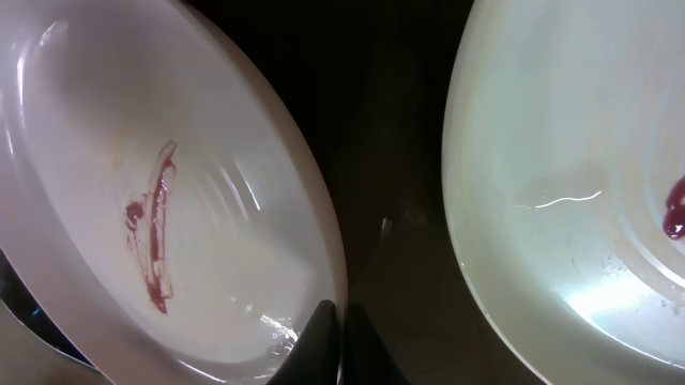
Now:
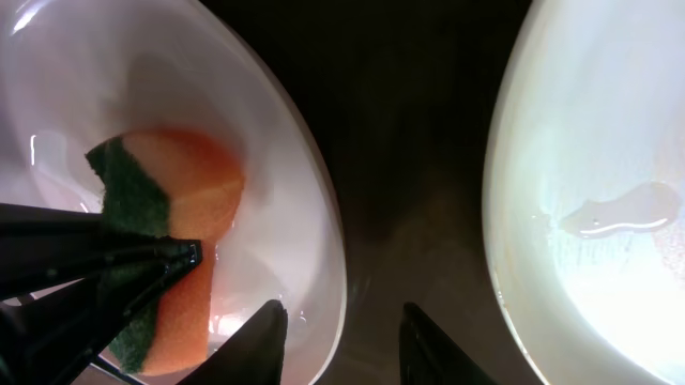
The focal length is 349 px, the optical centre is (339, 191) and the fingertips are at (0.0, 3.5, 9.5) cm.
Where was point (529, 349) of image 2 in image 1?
[491, 313]
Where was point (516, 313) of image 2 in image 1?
[475, 278]
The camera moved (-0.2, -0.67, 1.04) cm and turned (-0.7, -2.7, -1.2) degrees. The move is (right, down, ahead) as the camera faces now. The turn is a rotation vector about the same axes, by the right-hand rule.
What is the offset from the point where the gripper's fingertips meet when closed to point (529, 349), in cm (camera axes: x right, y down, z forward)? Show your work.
In image 1: (491, 313)
Lens distortion: small
Without the rotation = (491, 313) rotated by (0.7, 2.7, 1.2) degrees = (508, 314)
Parallax in y = 314 - 349 = -35 px
Pixels from centre = 314 - 191 = 123 px
Depth = (focal length * move down - pixels from centre * move ahead) / parallax = (349 * (-0.67) - 123 * 1.04) / (-35) = (-233.83 - 127.92) / (-35) = -361.75 / (-35) = 10.3 cm
Right of the camera = (x - centre x) * depth / focal length = (529 - 339) * 10.3 / 349 = 5.6 cm
Down from the camera = (y - centre y) * depth / focal length = (349 - 191) * 10.3 / 349 = 4.7 cm
From the fingertips = (right, down, depth) - fingertips = (5.6, 4.7, 10.3) - (0.0, 3.5, 9.5) = (5.6, 1.2, 0.8) cm
Between the fingers? no
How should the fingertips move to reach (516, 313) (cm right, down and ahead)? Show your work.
In image 1: (475, 278)
Lens distortion: small
Without the rotation = (475, 278) rotated by (0.7, 2.7, 1.2) degrees = (492, 278)
Parallax in y = 278 - 313 = -35 px
Pixels from centre = 278 - 191 = 87 px
Depth = (focal length * move down - pixels from centre * move ahead) / parallax = (349 * (-0.67) - 87 * 1.04) / (-35) = (-233.83 - 90.48) / (-35) = -324.31 / (-35) = 9.3 cm
Right of the camera = (x - centre x) * depth / focal length = (516 - 339) * 9.3 / 349 = 4.7 cm
Down from the camera = (y - centre y) * depth / focal length = (313 - 191) * 9.3 / 349 = 3.3 cm
From the fingertips = (right, down, depth) - fingertips = (4.7, 3.3, 9.3) - (0.0, 3.5, 9.5) = (4.7, -0.2, -0.2) cm
Between the fingers? maybe
